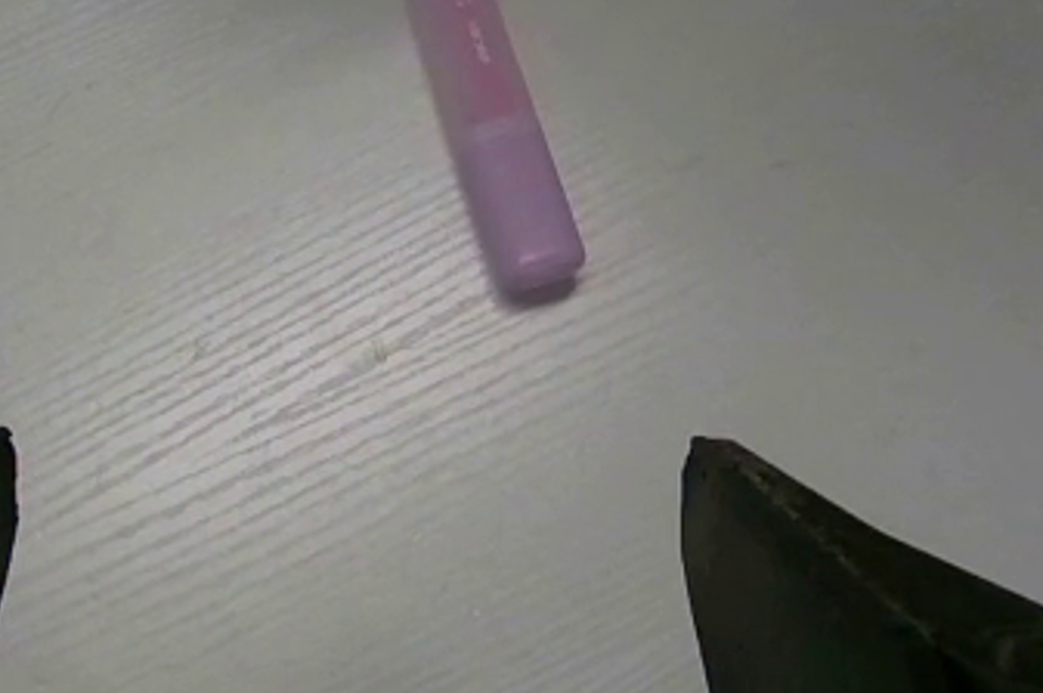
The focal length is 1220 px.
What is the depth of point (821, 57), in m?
0.35
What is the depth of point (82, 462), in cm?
31.9
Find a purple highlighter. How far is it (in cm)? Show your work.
Pixel: (509, 174)
Edge pixels: (448, 133), (533, 105)
Size in the image = sqrt((533 - 448)^2 + (133 - 105)^2) = 89 px
Real size ≈ 2.4 cm
Distance from the camera = focal length * real size / size in the image = 1220 * 2.4 / 89 = 32.9 cm
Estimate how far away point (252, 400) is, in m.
0.32
